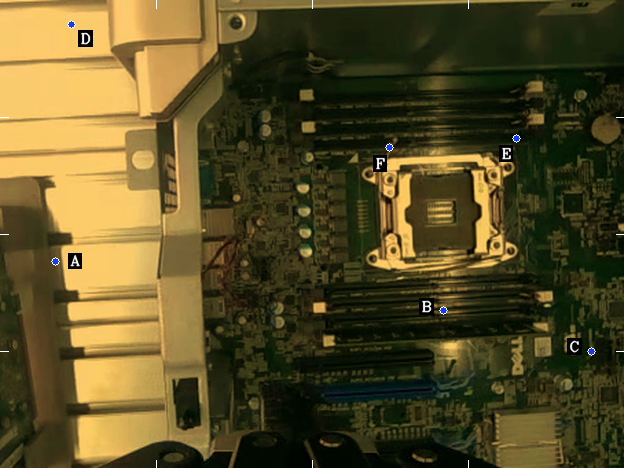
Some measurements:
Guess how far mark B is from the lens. About 36.8cm.
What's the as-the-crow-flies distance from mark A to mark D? About 16.3cm.
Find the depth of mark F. About 36.2cm.
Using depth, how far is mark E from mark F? About 8.5cm.
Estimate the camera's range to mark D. About 35.4cm.
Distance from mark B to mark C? About 10.9cm.
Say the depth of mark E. About 37.2cm.
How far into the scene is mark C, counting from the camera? About 38.5cm.
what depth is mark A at About 35.7cm.
